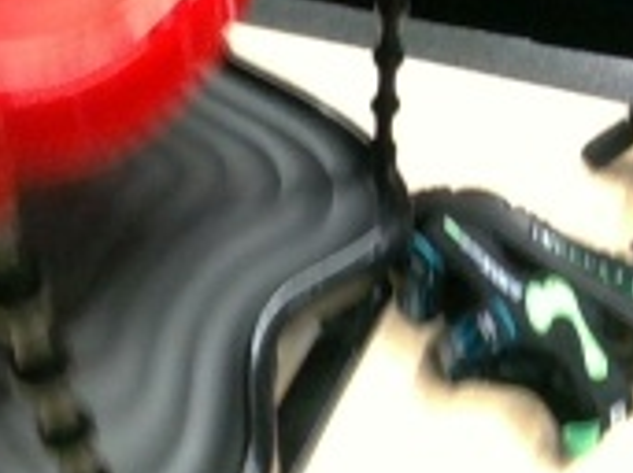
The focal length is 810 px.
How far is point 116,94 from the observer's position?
0.488ft

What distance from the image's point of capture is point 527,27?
64.04 inches

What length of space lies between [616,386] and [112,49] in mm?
345

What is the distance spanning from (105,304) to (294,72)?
396 mm

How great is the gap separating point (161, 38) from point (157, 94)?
1.1 centimetres

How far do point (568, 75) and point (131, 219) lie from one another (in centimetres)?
135.6

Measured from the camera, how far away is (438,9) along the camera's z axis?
1657 mm

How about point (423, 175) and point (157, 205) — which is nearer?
point (157, 205)

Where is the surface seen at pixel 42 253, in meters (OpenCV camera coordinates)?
(-0.123, 0.007, 0.351)

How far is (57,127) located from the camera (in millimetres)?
143

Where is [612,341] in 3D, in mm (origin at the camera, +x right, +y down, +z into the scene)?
(152, 54, 435)

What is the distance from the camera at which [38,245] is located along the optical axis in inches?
13.85

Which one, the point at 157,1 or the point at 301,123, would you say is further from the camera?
the point at 301,123

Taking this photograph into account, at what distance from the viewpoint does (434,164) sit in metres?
0.606

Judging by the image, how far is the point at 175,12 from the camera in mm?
159

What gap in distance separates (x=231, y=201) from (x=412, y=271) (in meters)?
0.125

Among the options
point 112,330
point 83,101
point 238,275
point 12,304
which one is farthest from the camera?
point 238,275

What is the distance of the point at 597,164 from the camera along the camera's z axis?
1.960 ft

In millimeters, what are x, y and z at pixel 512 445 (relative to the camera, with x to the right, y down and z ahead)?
(103, 111, 447)

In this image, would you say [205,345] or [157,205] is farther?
[157,205]

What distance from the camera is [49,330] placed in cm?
17.8

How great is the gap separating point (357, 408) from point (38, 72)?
35.3cm

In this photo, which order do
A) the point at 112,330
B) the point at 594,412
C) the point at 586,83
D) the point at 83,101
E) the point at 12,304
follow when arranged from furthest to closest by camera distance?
the point at 586,83 → the point at 594,412 → the point at 112,330 → the point at 12,304 → the point at 83,101
